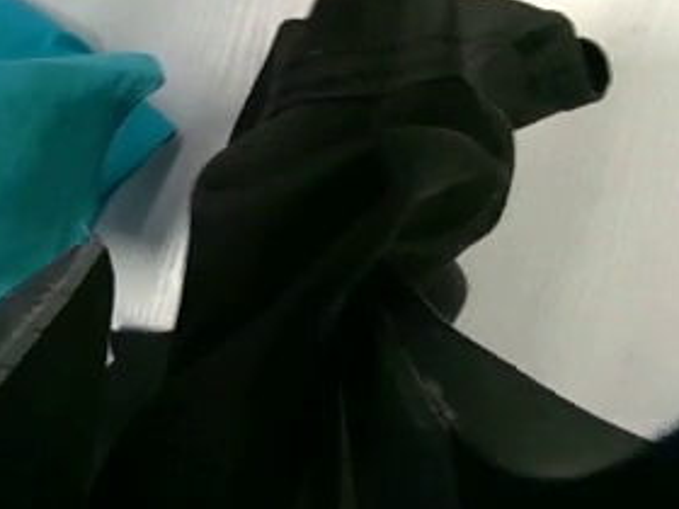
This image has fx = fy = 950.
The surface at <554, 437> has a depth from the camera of 8.0 cm.
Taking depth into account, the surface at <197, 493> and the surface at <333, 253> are 3.6 cm apart.
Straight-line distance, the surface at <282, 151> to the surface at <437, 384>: 4.0 cm.
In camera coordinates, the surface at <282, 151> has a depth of 12.0 cm.
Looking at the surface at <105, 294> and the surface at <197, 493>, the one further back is the surface at <105, 294>.
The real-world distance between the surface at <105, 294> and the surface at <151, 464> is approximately 3.2 cm.
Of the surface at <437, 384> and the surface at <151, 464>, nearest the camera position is the surface at <437, 384>.
